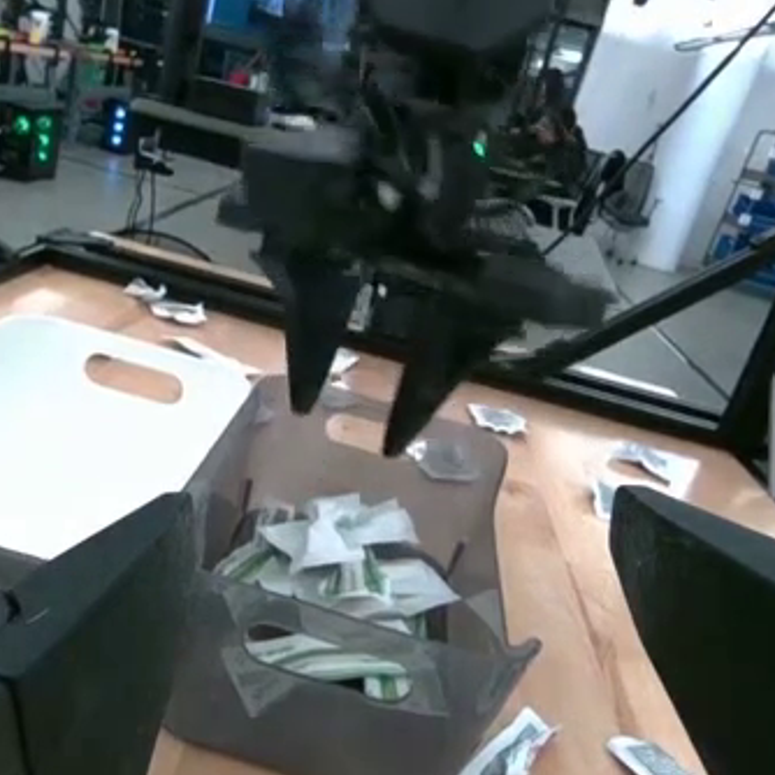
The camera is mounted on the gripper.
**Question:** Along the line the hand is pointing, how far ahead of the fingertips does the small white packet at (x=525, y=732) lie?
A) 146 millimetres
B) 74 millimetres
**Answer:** A) 146 millimetres

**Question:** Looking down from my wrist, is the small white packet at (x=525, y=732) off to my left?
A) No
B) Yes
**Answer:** A) No

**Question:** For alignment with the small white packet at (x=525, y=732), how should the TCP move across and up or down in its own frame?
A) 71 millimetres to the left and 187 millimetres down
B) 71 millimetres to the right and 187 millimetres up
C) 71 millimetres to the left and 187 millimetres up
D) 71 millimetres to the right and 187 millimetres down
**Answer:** D) 71 millimetres to the right and 187 millimetres down

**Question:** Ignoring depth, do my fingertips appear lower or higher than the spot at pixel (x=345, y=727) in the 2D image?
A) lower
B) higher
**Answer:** B) higher

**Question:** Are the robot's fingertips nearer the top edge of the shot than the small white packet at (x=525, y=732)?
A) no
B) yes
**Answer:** B) yes

